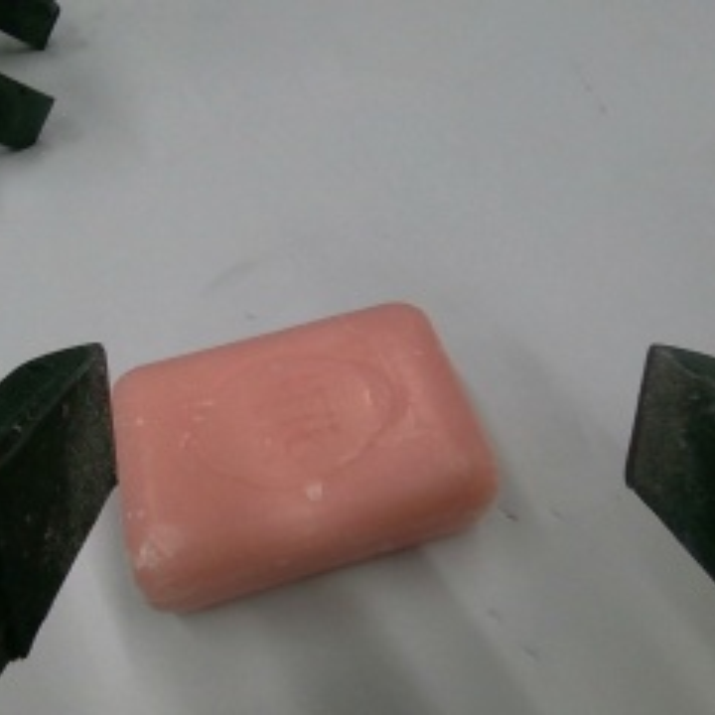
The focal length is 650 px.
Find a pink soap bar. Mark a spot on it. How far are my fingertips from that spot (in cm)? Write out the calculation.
Where the fingertips would meet: at (369, 394), depth ≈ 11.2 cm
Pink soap bar: at (308, 460), depth ≈ 13.1 cm
Ahead = object depth - fingertip depth = 13.1 - 11.2 = 1.9 cm
Right of the fingertips ≈ -1.1 cm
Down from the fingertips ≈ 1.4 cm
Straight-line distance = √(ahead² + right² + down²) = √(1.9² + (-1.1)² + 1.4²) = 2.6 cm
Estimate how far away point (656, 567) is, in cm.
14.2
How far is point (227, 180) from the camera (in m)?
0.228
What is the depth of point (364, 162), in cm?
22.8
